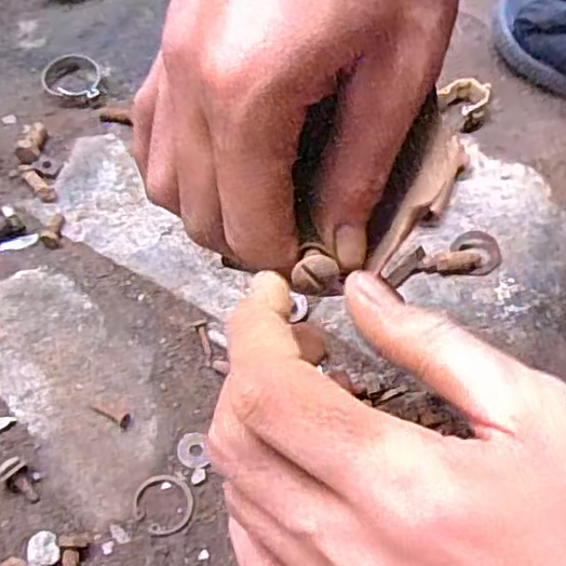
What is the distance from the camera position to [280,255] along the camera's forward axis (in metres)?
0.19

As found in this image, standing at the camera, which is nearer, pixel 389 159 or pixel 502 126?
pixel 389 159

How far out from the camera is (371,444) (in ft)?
0.47

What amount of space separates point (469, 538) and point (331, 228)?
0.294 ft

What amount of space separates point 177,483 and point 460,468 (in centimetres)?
22.3

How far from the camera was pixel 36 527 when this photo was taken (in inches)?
12.78

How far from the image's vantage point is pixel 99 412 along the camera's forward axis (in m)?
0.36

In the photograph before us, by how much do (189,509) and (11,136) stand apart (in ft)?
0.88

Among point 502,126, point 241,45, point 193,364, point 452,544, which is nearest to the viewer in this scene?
point 452,544

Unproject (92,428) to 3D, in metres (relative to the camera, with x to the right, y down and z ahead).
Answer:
(-0.097, 0.074, 0.352)

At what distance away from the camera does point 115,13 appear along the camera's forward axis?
0.50 m

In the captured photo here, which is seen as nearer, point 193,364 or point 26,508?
point 26,508

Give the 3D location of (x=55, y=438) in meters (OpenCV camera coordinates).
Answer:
(-0.115, 0.079, 0.350)

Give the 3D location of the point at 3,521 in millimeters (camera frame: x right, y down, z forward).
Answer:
(-132, 113, 325)

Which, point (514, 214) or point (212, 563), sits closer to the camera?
point (212, 563)

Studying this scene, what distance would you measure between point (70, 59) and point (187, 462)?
0.29 meters

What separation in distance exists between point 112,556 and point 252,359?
8.19 inches

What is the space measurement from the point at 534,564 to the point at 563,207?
0.33 meters

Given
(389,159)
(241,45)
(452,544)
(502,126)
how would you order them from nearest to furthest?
(452,544), (241,45), (389,159), (502,126)

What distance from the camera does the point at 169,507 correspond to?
1.086ft

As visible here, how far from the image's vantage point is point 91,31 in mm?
491

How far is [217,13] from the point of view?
16.7 centimetres

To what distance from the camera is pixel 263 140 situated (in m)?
0.17
